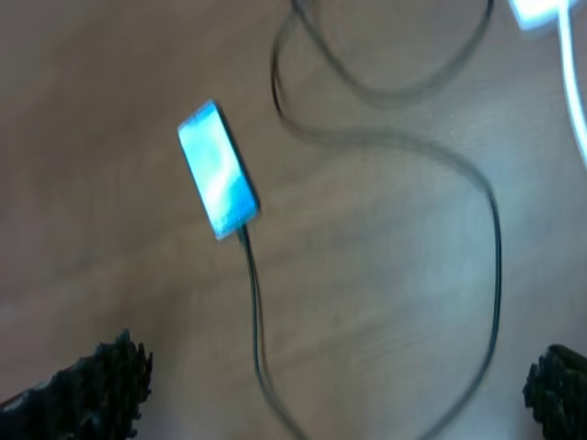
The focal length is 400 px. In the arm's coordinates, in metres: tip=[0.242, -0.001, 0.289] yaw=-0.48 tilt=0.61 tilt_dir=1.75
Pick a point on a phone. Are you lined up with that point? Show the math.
Phone: pixel (228, 196)
Spot straight below the gripper: (476, 268)
Error right in the image ≈ -0.290 m
Error up in the image ≈ 0.078 m
Image right, in the arm's axes = (cos(yaw), sin(yaw)) = (cos(-0.48), sin(-0.48)) = (0.887, -0.462)
Image up, in the arm's axes = (-sin(yaw), cos(yaw)) = (0.462, 0.887)
Move = error right × image right + error up × image up = -0.290 × (0.887, -0.462) + 0.078 × (0.462, 0.887) = (-0.221, 0.203) m
Goal = tip + move = (0.242, -0.001) + (-0.221, 0.203) = (0.021, 0.202) m
Length of the move = √((-0.221)² + 0.203²) = 0.300 m
Lined up (within 0.02 m)? 0.300 ≥ 0.02, so no
